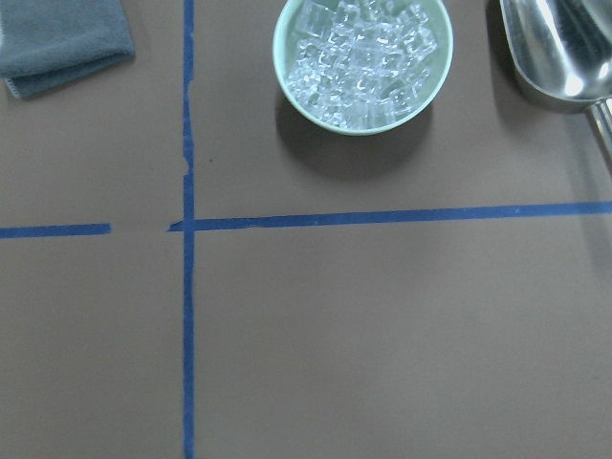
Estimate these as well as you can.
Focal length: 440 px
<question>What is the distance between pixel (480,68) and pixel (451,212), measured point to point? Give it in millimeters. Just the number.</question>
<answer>129</answer>
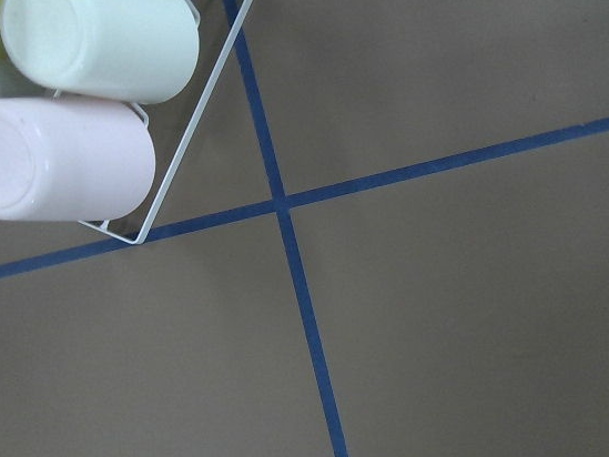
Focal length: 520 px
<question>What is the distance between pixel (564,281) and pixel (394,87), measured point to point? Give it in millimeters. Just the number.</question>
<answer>193</answer>
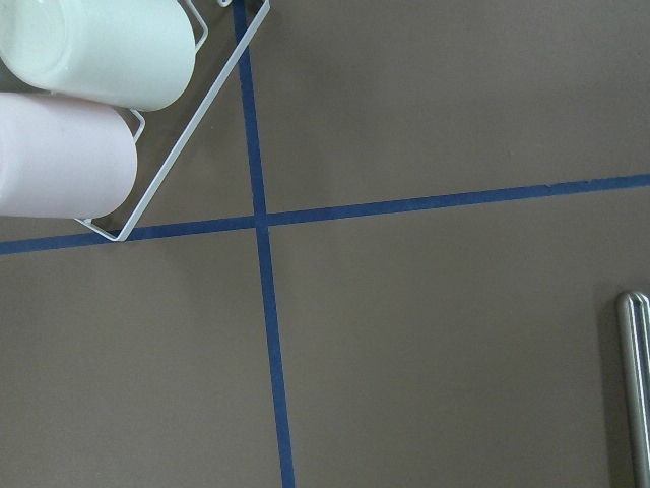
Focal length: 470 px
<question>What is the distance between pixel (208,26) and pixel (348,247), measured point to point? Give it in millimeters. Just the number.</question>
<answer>211</answer>
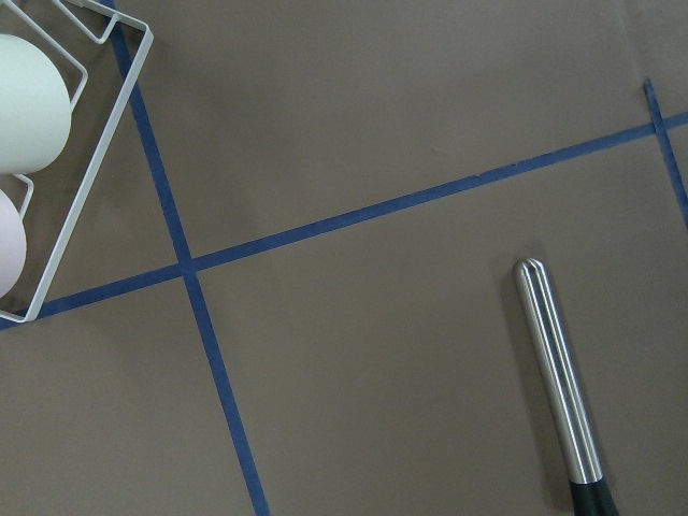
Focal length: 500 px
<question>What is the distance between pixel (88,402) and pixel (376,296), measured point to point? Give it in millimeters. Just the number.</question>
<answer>221</answer>
